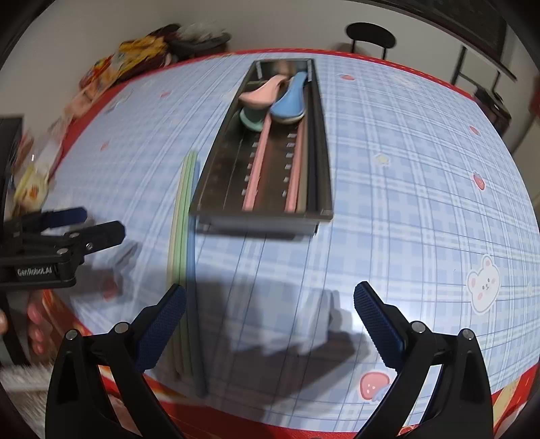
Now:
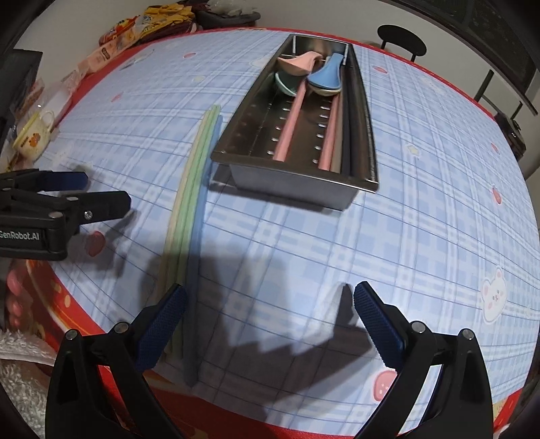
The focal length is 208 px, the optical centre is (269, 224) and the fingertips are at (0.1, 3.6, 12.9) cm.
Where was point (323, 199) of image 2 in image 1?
[293, 229]
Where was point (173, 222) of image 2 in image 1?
[171, 264]
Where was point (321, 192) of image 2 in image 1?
[290, 226]
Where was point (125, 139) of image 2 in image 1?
[119, 191]
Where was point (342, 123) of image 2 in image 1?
[307, 149]
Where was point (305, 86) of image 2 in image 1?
[269, 118]
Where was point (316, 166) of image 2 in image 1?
[284, 200]
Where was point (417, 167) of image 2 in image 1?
[387, 176]
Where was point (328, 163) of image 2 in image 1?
[295, 196]
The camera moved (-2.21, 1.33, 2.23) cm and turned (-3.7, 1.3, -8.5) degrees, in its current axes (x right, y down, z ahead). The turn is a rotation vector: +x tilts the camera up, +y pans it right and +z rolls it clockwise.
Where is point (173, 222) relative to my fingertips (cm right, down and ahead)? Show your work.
Same point in image 1: (171, 264)
Lens distortion: too large to triangulate
Depth by eye: about 13.5 cm
Right of the camera: about -6.7 cm
Down from the camera: about -0.2 cm
Offset = (right, down, depth) - fingertips = (-6.7, -0.2, 13.5) - (0.1, 3.6, 12.9) = (-6.8, -3.8, 0.6) cm
Between the fingers? no
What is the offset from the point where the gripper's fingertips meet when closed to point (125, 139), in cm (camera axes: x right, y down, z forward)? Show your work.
Same point in image 1: (119, 191)
Lens distortion: too large to triangulate
Depth by eye: about 18.5 cm
Right of the camera: about -16.8 cm
Down from the camera: about -9.9 cm
Offset = (right, down, depth) - fingertips = (-16.8, -9.9, 18.5) - (0.1, 3.6, 12.9) = (-16.9, -13.5, 5.6) cm
Between the fingers? no
